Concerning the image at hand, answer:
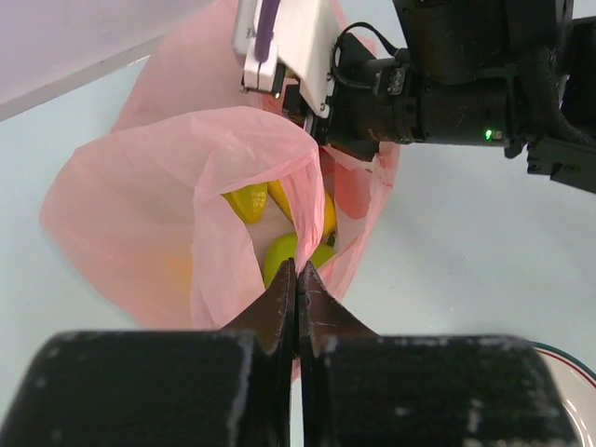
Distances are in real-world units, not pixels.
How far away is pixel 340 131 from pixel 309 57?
6.7 cm

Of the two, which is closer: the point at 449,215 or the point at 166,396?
the point at 166,396

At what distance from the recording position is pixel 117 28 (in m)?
0.420

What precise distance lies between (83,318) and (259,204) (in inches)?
8.27

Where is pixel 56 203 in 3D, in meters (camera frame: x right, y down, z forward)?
(-0.263, -0.022, 0.390)

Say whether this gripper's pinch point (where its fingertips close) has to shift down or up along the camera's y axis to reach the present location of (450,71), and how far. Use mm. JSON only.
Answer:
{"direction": "up", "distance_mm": 97}

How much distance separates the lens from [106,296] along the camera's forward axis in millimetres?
369

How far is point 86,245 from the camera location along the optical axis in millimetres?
390

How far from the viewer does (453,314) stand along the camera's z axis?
37.9cm

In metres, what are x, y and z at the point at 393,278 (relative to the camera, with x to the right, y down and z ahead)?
(0.102, 0.059, 0.387)

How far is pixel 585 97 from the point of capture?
18.0cm

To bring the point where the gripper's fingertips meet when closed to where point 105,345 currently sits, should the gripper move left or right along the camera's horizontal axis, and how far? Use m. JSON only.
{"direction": "left", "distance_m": 0.016}

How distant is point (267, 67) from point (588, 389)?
434 mm

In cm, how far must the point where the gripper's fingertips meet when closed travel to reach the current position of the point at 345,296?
24.3

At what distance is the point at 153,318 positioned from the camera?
368mm

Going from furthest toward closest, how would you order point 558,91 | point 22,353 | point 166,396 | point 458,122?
point 22,353
point 458,122
point 558,91
point 166,396

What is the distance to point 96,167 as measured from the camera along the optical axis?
38.0 centimetres

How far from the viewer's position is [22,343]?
34.9cm

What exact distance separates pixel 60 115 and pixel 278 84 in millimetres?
354

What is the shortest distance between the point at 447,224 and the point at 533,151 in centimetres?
22.1

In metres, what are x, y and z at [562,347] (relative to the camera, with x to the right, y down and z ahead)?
(0.279, 0.131, 0.374)

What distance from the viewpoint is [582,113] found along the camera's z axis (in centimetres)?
18.2

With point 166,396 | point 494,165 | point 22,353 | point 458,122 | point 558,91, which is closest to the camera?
point 166,396

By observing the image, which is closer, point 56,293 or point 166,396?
point 166,396

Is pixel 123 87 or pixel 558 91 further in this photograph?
pixel 123 87

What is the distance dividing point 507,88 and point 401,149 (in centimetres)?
24.3

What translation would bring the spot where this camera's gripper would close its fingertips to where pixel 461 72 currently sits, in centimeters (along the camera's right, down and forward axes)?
(8.6, -9.6, 3.5)
